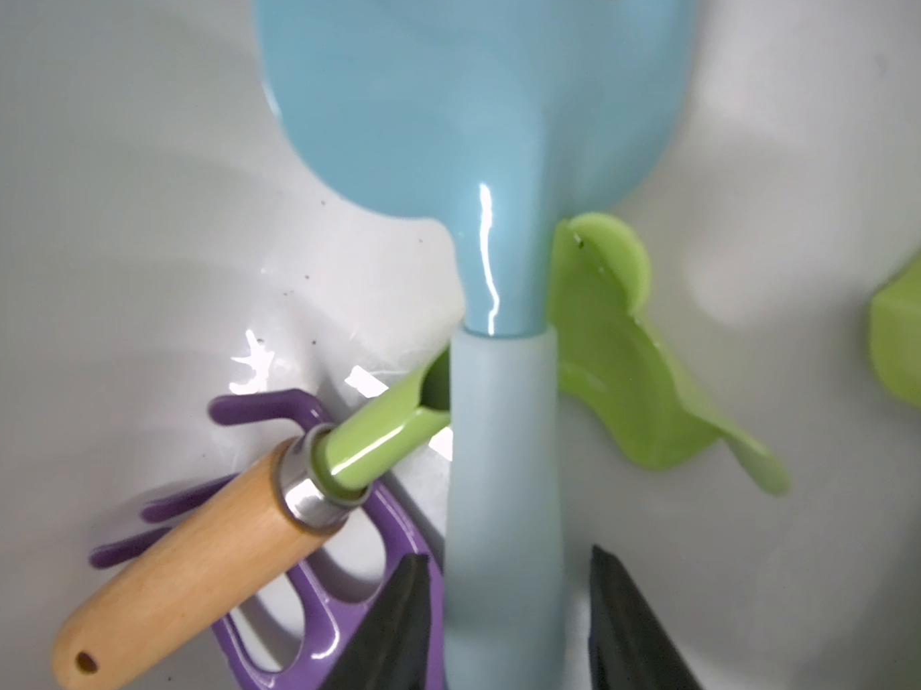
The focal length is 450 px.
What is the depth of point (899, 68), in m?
0.073
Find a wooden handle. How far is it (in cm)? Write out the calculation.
Pixel: (218, 558)
Endpoints: (159, 541), (217, 619)
Span in pixels = √((217 − 159)² + (619 − 541)²) = 97 px
Actual span ≈ 2.1 cm
Depth = focal length × actual span / span in pixels = 450 × 2.1 / 97 = 9.7 cm
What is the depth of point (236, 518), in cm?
9.3
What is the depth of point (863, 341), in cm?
7.9
